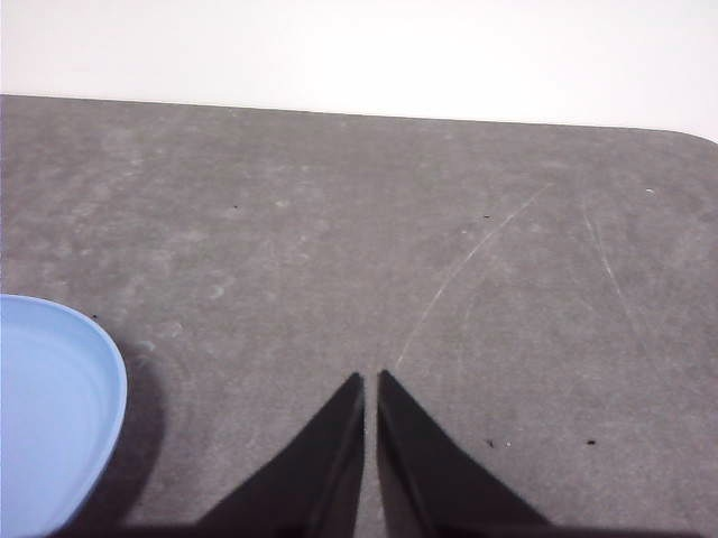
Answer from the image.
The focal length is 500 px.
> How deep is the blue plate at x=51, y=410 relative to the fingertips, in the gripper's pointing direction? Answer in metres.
0.102m.
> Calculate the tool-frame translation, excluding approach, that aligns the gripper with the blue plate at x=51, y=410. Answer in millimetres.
Left: 155mm, down: 83mm.
